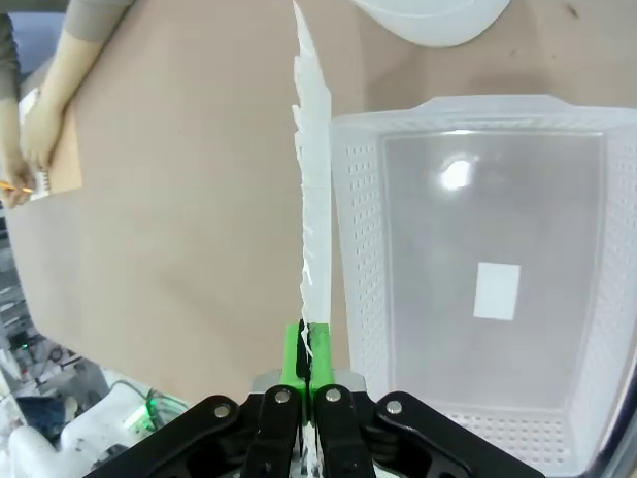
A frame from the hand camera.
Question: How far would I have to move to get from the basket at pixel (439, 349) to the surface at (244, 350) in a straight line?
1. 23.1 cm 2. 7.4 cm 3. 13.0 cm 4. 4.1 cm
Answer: 1. 23.1 cm

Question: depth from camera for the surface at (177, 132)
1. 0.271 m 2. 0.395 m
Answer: 2. 0.395 m

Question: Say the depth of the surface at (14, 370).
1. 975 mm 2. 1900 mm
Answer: 2. 1900 mm

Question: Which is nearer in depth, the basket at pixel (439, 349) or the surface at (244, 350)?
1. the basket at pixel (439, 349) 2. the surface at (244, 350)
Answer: 1. the basket at pixel (439, 349)

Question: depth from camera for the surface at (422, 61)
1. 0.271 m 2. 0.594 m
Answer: 1. 0.271 m

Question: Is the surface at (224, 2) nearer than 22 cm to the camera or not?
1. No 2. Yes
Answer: 1. No

